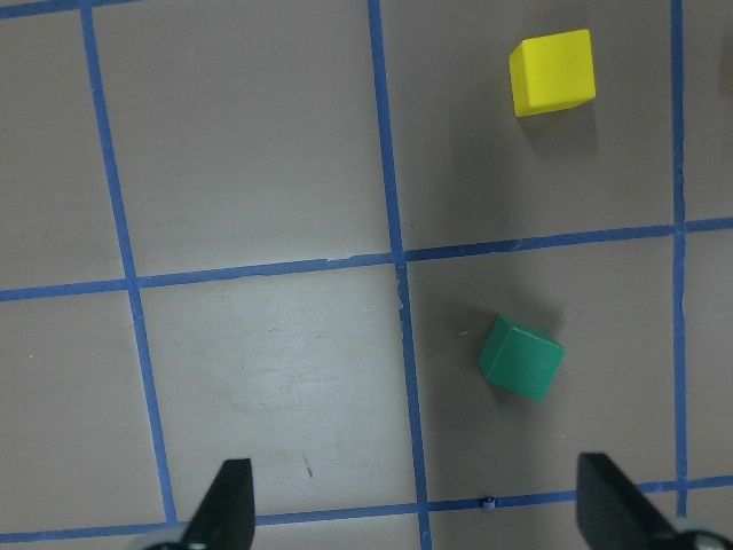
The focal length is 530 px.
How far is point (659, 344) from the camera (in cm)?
47.0
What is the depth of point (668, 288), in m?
0.462
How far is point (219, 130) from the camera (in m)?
0.451
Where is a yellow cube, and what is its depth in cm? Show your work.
Pixel: (551, 68)
Endpoints: (511, 79), (592, 66)
Apparent size = √((592 - 511)² + (79 - 66)²) = 82 px
True size ≈ 6.0 cm
Depth = focal length · true size / apparent size = 530 · 6.0 / 82 = 38.8 cm
